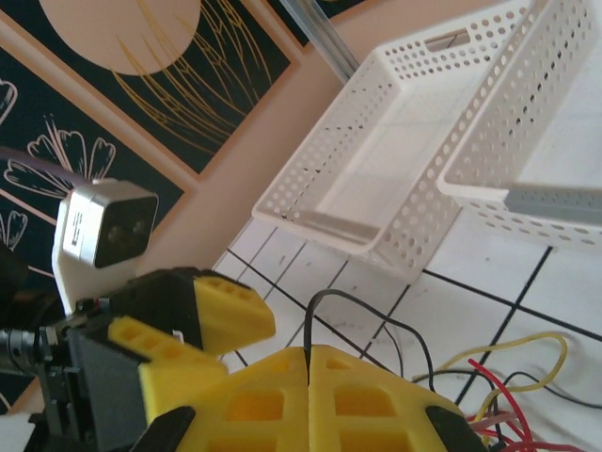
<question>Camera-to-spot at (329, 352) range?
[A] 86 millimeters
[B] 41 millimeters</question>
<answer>A</answer>
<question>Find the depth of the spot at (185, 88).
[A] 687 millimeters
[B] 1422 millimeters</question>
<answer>A</answer>
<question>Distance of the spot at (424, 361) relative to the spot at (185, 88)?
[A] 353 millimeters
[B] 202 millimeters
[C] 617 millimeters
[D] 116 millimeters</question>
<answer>C</answer>
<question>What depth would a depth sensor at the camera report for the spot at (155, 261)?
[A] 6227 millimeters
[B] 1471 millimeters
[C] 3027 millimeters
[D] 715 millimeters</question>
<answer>D</answer>
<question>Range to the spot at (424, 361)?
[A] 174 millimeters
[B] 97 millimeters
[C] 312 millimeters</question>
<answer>C</answer>
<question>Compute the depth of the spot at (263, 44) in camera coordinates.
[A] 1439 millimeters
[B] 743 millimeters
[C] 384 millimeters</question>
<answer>B</answer>
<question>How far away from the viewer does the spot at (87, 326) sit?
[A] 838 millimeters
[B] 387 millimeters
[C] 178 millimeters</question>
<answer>C</answer>
